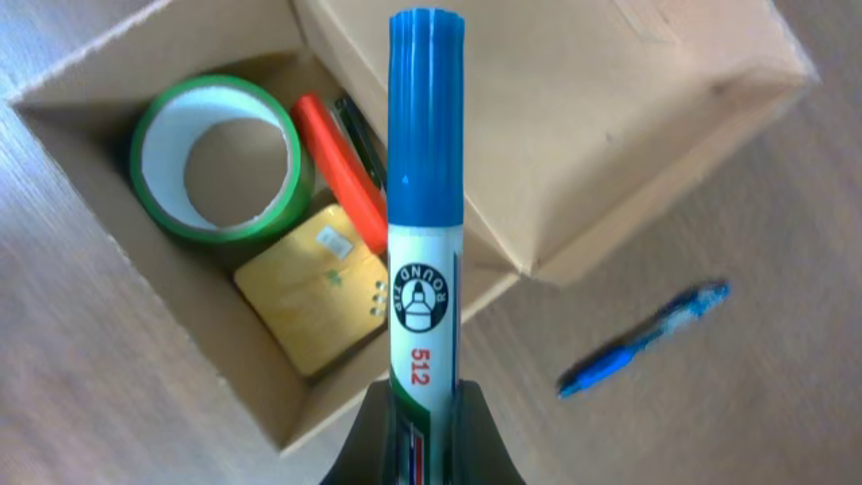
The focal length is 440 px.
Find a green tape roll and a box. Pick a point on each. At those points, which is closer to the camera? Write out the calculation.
Green tape roll: at (210, 100), depth ~ 25.0 cm
Box: at (624, 89), depth ~ 20.7 cm
Depths: 20.7 < 25.0
Answer: box
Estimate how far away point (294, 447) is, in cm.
18.6
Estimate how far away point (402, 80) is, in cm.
8.1
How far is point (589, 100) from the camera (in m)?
0.205
